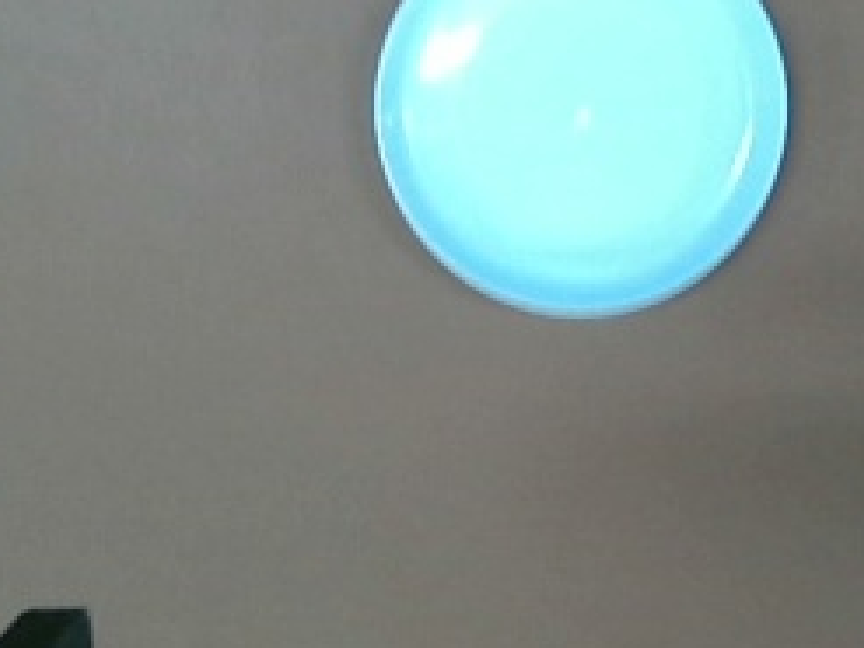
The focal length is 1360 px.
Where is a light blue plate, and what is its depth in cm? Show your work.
Position in the image: (578, 92)
Opposite edges: (376, 106), (785, 106)
Span in the image = 785 − 376 = 409 px
True span ≈ 18.5 cm
Depth = focal length × true span / span in the image = 1360 × 18.5 / 409 = 61.5 cm
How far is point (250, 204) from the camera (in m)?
0.631
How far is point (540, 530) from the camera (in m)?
0.636
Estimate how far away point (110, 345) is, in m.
0.633
